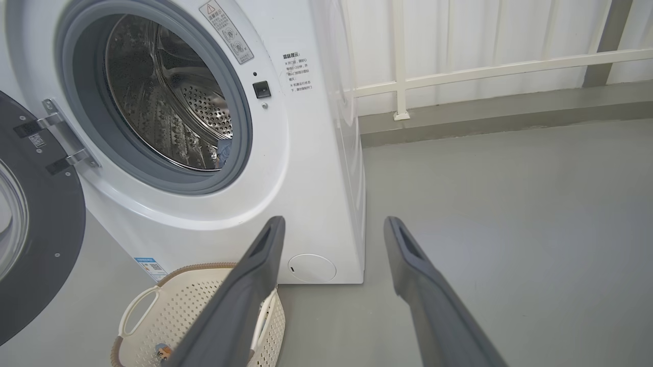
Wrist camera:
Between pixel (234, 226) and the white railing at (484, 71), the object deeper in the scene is the white railing at (484, 71).
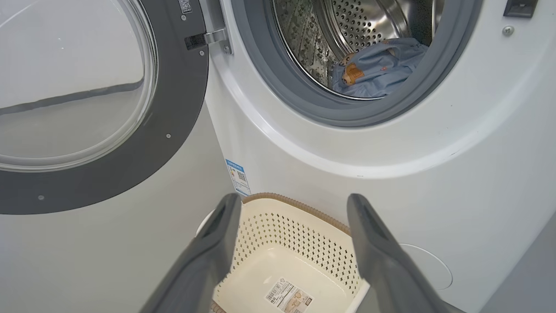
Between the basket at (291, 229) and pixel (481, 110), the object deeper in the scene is the basket at (291, 229).
